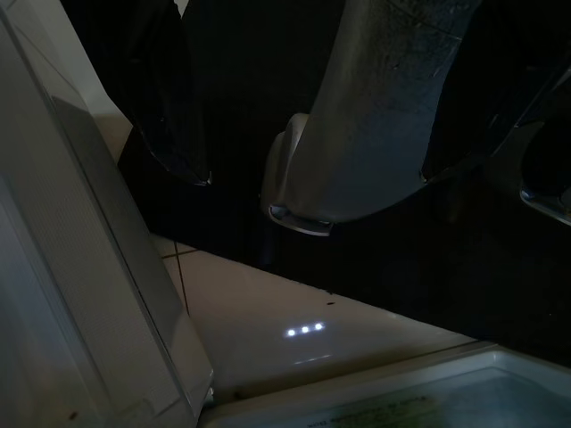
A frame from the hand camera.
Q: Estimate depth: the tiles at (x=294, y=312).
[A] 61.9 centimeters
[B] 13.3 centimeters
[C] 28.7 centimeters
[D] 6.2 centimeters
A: [A]
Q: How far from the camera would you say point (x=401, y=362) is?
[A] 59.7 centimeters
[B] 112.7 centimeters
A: [A]
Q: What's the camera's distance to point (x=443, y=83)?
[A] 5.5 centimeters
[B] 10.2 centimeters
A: [B]
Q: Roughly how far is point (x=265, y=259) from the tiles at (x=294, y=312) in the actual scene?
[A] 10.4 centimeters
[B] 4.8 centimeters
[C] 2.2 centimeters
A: [A]
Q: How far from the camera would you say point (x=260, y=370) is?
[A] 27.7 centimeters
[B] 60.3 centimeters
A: [B]
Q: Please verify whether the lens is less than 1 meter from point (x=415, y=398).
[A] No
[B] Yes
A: [B]
